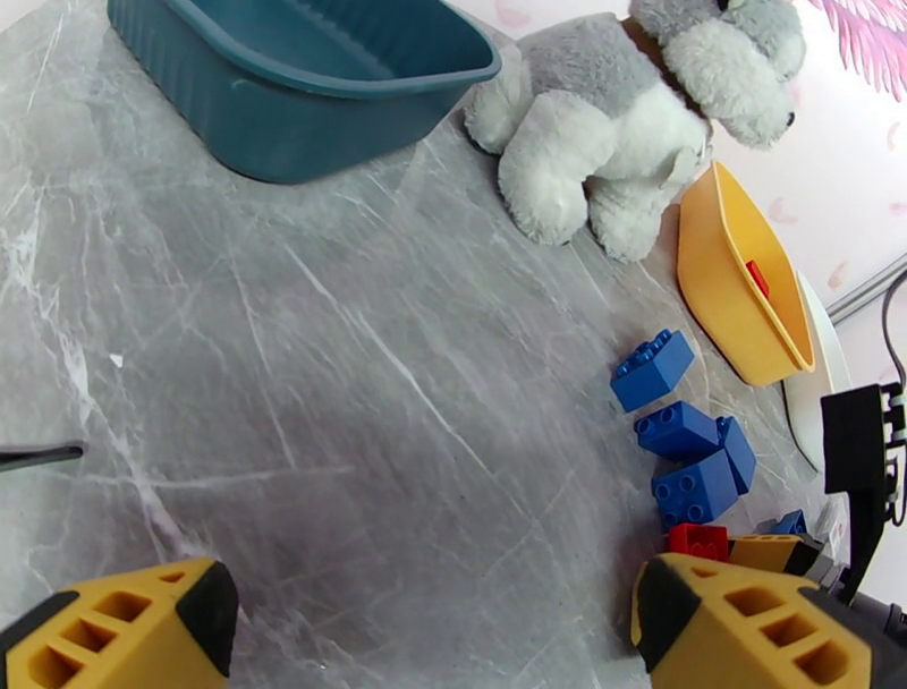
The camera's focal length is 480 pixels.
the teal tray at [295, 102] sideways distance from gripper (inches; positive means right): -2
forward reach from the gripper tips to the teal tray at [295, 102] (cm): 10
